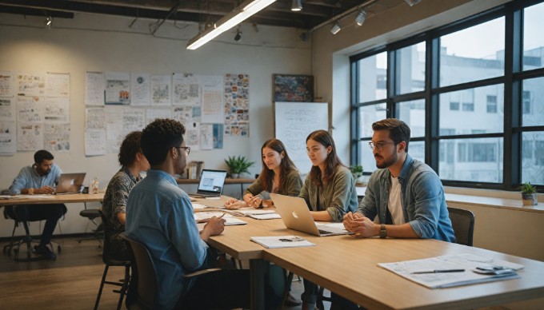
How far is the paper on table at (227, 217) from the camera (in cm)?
335.7
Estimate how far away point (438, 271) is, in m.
1.776
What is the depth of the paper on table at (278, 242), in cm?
242.2
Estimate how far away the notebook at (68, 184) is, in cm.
575.8
